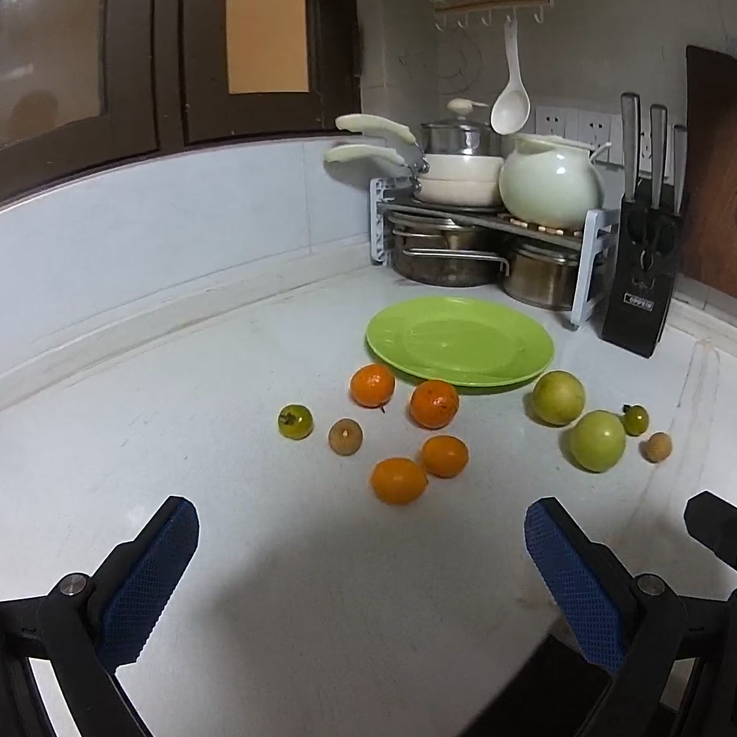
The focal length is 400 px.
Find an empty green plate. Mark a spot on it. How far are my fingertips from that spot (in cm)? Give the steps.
Where the fingertips would meet: at (360, 490), depth ≈ 13.1 cm
Empty green plate: at (459, 342), depth ≈ 46.6 cm
Ahead = object depth - fingertip depth = 46.6 - 13.1 = 33.5 cm
Right of the fingertips ≈ 11.7 cm
Down from the fingertips ≈ -8.6 cm
Straight-line distance = √(ahead² + right² + down²) = √(33.5² + 11.7² + (-8.6)²) = 36.5 cm
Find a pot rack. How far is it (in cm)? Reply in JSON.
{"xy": [590, 269], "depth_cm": 44.4}
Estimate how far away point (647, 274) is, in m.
0.40
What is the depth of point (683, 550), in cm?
20.7
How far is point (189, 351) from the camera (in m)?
0.48
